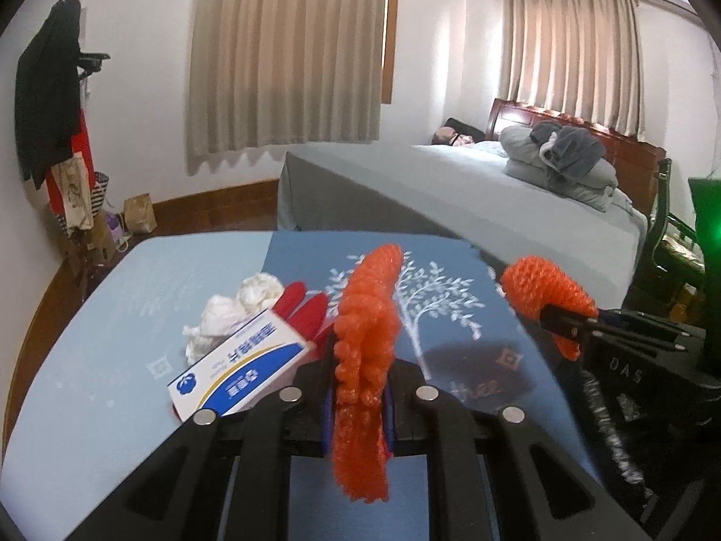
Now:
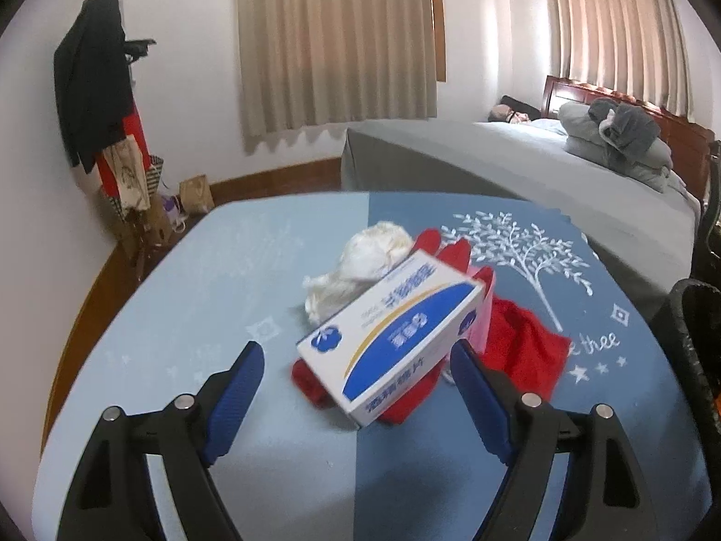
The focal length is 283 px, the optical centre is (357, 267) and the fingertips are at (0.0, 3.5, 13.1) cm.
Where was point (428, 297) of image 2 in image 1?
[261, 356]
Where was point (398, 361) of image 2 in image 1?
[230, 408]
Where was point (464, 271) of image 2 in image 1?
[304, 329]
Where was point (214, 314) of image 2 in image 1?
[125, 350]
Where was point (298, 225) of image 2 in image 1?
[204, 264]
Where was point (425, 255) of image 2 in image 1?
[272, 314]
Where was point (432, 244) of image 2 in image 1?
[292, 298]
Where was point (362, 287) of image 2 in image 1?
[218, 342]
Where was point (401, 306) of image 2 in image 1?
[239, 362]
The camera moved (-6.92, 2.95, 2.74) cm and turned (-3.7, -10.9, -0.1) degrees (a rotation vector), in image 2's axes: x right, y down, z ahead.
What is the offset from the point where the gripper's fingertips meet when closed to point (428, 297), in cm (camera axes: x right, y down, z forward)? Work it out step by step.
In image 1: (261, 356)
Lens distortion: too large to triangulate
Depth ≈ 15.8 cm
Right of the camera = (x - centre x) × depth / focal length = (428 - 357) × 15.8 / 283 = 4.0 cm
Down from the camera = (y - centre y) × depth / focal length = (297 - 267) × 15.8 / 283 = 1.7 cm
From the fingertips = (right, down, depth) - fingertips = (4.0, 1.7, 15.8) - (0.0, 3.5, 13.1) = (4.0, -1.8, 2.7) cm
If I closed now, would that point be between the fingertips? no
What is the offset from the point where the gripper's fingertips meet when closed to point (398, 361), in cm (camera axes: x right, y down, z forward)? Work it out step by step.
In image 1: (230, 408)
Lens distortion: too large to triangulate
Depth ≈ 13.4 cm
Right of the camera ≈ 2.0 cm
Down from the camera ≈ 4.7 cm
From the fingertips = (right, down, depth) - fingertips = (2.0, 4.7, 13.4) - (0.0, 3.5, 13.1) = (2.0, 1.2, 0.3) cm
If I closed now, would that point be between the fingertips? maybe
